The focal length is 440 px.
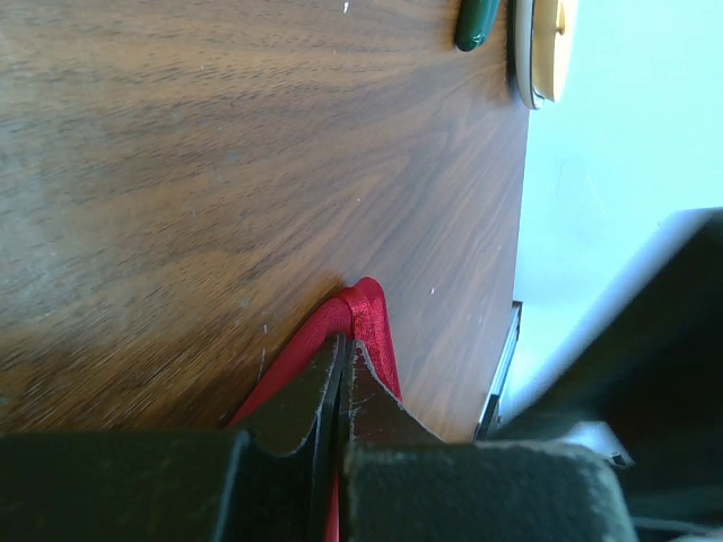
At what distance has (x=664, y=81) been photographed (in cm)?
50.5

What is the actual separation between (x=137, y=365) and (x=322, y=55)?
3.77 inches

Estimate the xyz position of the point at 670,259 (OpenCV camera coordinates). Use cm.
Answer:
(8.9, -0.5, 12.8)

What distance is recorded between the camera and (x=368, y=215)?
0.170 m

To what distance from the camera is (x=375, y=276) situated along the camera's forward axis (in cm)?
18.5

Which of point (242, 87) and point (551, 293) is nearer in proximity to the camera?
point (242, 87)

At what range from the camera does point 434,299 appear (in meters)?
0.270

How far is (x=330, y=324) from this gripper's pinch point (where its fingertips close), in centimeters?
1.1

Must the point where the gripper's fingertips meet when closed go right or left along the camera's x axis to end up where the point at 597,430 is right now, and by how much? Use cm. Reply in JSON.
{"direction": "right", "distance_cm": 7.8}

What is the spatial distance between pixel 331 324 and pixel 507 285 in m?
0.483

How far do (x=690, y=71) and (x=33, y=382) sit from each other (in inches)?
25.31

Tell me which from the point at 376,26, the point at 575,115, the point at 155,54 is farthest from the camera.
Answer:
the point at 575,115

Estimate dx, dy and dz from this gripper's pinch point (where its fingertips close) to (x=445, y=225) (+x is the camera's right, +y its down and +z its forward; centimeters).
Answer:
(5.5, -5.4, 11.9)

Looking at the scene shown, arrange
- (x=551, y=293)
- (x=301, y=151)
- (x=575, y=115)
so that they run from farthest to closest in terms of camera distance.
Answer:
(x=551, y=293)
(x=575, y=115)
(x=301, y=151)

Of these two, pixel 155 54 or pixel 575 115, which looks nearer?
pixel 155 54

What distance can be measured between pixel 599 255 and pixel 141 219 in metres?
0.670

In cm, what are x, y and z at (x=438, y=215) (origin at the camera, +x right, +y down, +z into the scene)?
(4.0, -3.4, 25.2)

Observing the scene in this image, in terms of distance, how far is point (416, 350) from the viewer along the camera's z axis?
9.88 inches

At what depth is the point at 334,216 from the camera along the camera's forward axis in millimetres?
147

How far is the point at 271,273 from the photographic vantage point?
121mm

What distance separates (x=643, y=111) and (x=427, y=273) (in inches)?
17.82

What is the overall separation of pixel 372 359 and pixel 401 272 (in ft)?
0.204

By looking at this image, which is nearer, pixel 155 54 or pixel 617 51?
pixel 155 54

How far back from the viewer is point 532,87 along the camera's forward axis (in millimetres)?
379

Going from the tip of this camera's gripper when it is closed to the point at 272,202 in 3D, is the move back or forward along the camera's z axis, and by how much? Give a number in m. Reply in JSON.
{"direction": "back", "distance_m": 0.032}

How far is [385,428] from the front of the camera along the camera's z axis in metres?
0.076

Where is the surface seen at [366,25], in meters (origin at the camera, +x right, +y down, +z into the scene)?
(-0.001, -0.083, 0.146)
